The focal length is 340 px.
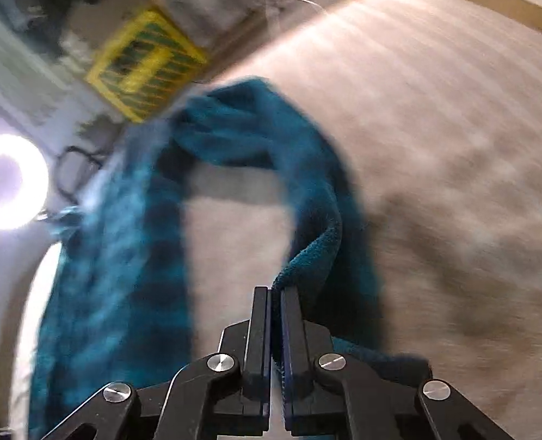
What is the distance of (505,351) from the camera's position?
0.107 meters

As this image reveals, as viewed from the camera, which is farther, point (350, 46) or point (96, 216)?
point (96, 216)

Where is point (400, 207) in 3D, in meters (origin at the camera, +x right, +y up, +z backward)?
(0.077, 0.007, -0.186)

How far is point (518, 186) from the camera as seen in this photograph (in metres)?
0.142

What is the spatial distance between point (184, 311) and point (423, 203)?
0.667ft

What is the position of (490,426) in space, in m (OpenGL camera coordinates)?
(0.047, -0.046, -0.050)

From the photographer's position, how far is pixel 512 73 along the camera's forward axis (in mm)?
180

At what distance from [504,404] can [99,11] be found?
1.423m

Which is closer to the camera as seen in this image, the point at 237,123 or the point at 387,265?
the point at 387,265

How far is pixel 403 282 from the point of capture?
0.523 feet

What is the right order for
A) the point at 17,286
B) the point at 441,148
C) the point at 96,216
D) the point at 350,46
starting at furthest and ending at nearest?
the point at 17,286 → the point at 96,216 → the point at 350,46 → the point at 441,148

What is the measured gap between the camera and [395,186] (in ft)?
0.648

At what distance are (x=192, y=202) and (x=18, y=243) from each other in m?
2.449

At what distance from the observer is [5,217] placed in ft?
2.520

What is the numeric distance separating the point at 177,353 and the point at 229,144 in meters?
0.220

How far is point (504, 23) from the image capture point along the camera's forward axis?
21.0 centimetres

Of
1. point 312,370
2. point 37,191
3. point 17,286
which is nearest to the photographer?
point 312,370

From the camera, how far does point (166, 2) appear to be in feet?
2.416

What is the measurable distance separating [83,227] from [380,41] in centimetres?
56.3

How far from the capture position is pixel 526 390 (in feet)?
0.300

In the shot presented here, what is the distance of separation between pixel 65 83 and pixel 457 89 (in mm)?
1278

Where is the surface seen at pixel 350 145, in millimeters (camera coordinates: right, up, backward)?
(62, 58, -249)

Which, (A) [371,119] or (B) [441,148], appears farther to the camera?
(A) [371,119]
